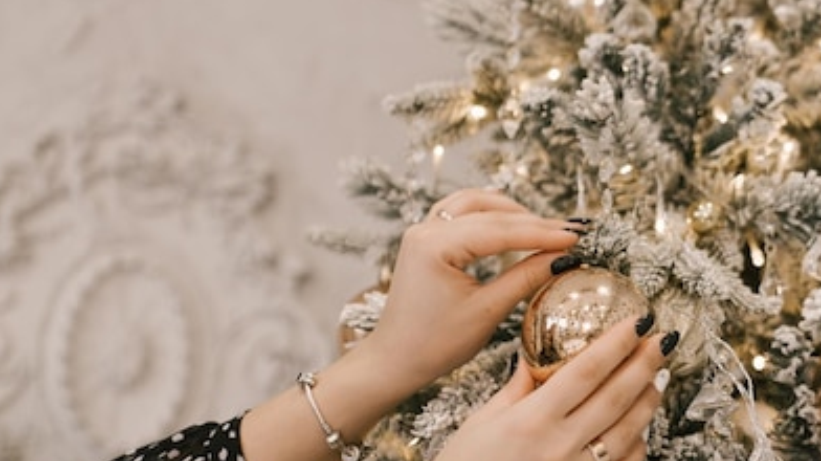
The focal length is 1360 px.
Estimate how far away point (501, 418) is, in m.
0.69
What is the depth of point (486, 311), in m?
0.81
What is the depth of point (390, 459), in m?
0.91
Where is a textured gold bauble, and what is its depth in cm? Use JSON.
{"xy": [574, 315], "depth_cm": 73.1}
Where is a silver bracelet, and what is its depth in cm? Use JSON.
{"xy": [325, 424], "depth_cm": 85.2}
